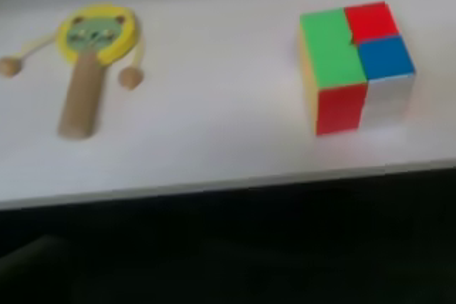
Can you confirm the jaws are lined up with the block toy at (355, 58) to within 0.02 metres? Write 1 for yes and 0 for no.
0
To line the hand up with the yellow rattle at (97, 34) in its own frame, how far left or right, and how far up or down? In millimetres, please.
The gripper should go 131 millimetres left and 27 millimetres down.
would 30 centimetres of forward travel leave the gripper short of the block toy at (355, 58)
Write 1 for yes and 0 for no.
0
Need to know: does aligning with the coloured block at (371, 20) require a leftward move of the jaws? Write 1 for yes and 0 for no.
0
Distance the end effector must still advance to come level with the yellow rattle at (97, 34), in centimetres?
21.3 centimetres along the approach axis.
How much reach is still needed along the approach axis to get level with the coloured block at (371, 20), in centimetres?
Approximately 17.3 centimetres.
